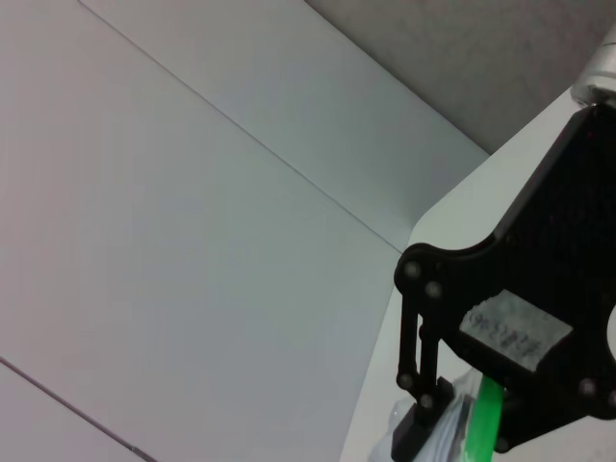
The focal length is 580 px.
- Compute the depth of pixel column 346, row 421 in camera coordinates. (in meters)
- 0.54 m
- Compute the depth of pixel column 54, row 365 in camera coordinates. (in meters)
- 0.44 m
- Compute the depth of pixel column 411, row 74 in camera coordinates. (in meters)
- 0.80 m
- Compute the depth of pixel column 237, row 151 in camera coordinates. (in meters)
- 0.60 m
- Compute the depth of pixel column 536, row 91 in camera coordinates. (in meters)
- 0.78 m
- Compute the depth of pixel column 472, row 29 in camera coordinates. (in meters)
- 0.75 m
